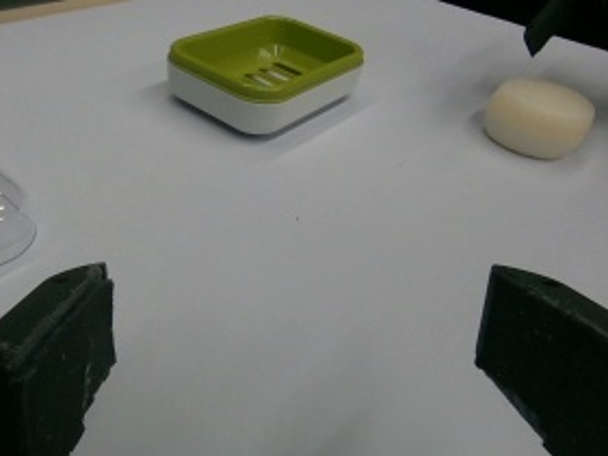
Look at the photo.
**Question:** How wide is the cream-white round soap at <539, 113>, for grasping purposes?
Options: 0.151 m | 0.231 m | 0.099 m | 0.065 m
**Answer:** 0.065 m

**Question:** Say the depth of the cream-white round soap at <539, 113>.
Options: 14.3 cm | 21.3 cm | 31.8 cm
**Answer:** 31.8 cm

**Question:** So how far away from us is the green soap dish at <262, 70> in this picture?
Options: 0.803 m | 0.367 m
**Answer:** 0.367 m

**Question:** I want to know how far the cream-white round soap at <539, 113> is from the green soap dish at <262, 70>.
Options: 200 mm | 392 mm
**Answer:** 200 mm

